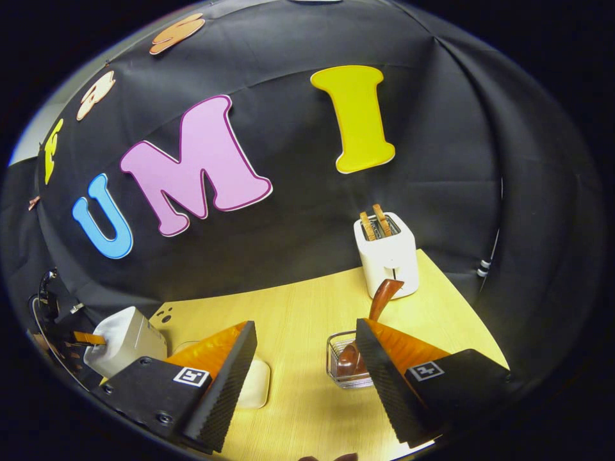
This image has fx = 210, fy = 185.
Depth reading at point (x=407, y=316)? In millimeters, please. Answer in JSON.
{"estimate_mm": 376}
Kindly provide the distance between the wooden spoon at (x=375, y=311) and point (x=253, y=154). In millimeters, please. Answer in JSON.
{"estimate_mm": 406}
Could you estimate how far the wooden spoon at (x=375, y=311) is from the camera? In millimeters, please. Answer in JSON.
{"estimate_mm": 250}
